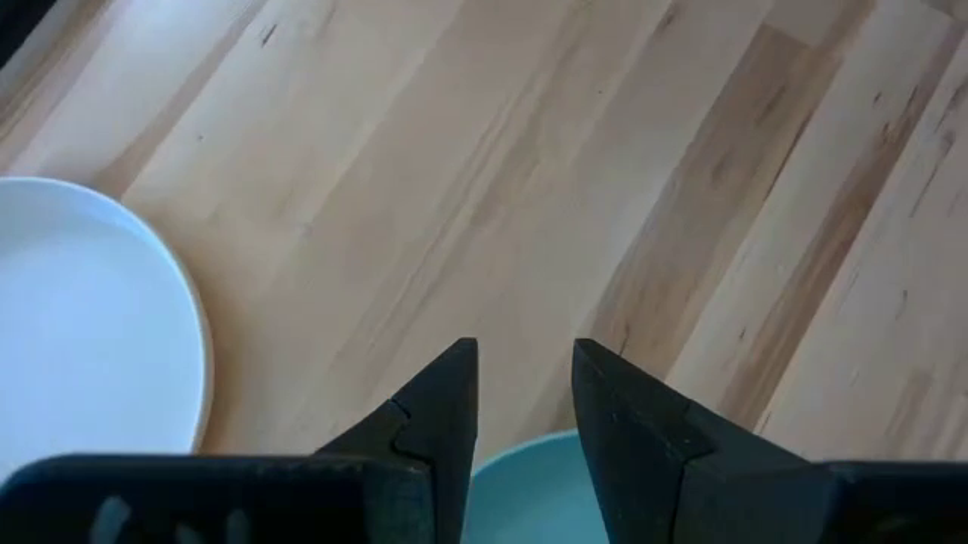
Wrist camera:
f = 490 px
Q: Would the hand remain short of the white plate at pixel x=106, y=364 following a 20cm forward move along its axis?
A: No
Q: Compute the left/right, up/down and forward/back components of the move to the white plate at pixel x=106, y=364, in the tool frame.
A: Left 7.4in, then down 2.4in, then forward 3.9in
